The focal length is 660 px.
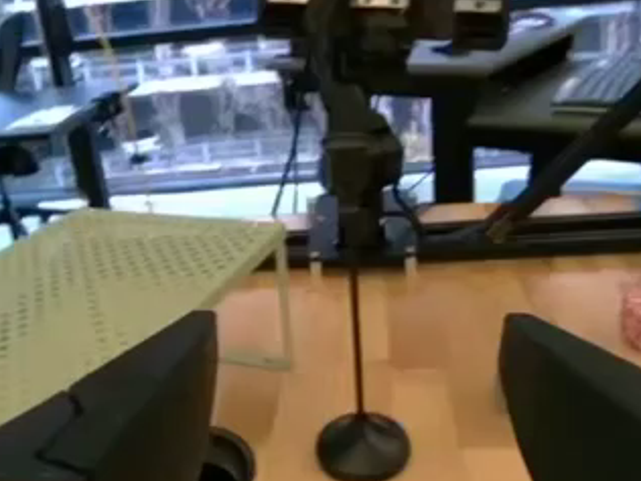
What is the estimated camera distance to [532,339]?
0.096m

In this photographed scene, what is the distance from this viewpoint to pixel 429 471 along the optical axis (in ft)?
1.537

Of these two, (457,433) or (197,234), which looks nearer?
(457,433)

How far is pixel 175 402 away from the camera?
3.21 inches

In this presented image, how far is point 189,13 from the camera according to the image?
131.95 inches

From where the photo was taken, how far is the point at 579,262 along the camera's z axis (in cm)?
74.1

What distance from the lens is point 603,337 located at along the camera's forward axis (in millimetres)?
604

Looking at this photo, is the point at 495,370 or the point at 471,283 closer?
the point at 495,370

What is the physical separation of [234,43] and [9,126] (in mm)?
1688

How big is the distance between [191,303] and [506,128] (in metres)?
0.771

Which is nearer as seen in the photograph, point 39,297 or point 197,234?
point 39,297

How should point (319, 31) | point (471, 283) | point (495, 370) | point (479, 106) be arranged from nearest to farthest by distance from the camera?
1. point (319, 31)
2. point (495, 370)
3. point (471, 283)
4. point (479, 106)

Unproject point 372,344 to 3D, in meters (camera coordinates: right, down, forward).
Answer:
(0.048, 0.097, 0.624)

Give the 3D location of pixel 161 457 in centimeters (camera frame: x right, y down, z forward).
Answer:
(-1.9, 2.6, 7.7)

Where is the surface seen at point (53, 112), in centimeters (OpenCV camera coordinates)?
(-87.0, -41.6, 209.3)

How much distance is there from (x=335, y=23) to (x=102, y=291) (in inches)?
10.06

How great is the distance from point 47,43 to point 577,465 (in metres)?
3.755

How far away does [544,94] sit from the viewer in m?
1.161

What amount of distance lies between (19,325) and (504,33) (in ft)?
1.317

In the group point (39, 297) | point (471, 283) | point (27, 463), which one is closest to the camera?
point (27, 463)

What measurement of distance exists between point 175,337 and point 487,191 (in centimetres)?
117.4

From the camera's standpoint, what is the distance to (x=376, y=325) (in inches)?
25.63

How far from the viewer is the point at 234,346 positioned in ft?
2.092
